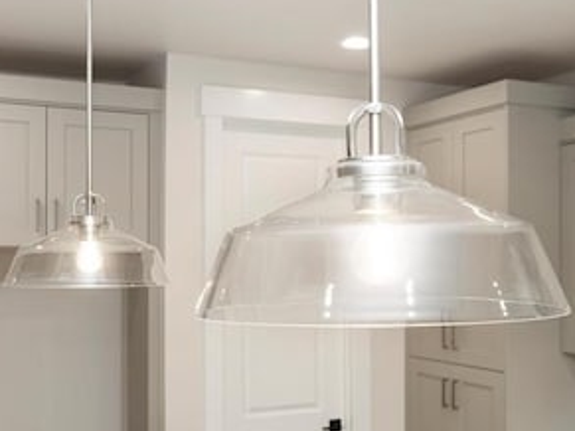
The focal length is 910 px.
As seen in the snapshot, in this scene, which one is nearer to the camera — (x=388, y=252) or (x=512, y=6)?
(x=388, y=252)

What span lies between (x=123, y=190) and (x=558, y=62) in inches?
78.2

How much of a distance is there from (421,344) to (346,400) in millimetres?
437

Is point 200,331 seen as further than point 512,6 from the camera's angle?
Yes

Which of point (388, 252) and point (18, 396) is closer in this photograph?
point (388, 252)

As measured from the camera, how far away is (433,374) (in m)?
4.25

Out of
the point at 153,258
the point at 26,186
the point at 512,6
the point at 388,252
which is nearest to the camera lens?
the point at 388,252

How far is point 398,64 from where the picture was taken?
13.4 feet

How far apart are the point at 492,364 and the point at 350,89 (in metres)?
1.40

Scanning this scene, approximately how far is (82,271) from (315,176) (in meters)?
2.34

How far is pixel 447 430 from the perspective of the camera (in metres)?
4.16

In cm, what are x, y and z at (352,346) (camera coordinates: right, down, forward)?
(30, 61, 430)

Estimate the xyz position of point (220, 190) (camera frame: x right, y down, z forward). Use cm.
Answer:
(-29, -11, 395)

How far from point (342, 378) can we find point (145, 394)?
0.91m

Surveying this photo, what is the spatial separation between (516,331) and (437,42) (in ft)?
4.02

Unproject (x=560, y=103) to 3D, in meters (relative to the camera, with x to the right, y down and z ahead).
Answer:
(1.17, -0.48, 3.89)

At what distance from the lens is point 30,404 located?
4154 millimetres

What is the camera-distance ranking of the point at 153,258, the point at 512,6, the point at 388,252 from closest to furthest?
the point at 388,252, the point at 153,258, the point at 512,6

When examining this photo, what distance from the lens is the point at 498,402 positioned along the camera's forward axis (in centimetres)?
382

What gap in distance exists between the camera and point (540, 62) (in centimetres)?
402

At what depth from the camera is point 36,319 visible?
164 inches

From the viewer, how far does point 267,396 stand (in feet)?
13.4

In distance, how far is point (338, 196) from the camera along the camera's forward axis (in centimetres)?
88
